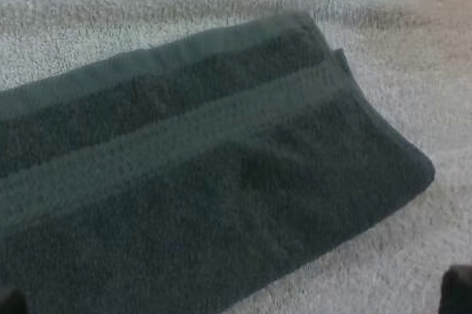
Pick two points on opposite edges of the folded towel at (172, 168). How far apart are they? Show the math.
Actual size ≈ 15.5 cm
Edge pixels: (120, 54), (235, 302)
Apparent size = √((235 − 120)² + (302 − 54)²) = 273 px
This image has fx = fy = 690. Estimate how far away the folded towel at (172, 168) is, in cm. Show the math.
Distance from the camera = focal length × actual size / apparent size = 690 × 15.5 / 273 = 39.2 cm
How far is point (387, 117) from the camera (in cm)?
48.2
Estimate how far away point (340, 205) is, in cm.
43.6
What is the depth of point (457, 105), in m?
0.52
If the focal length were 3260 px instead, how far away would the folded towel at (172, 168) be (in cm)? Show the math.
Distance from the camera = focal length × actual size / apparent size = 3260 × 15.5 / 273 = 185.1 cm
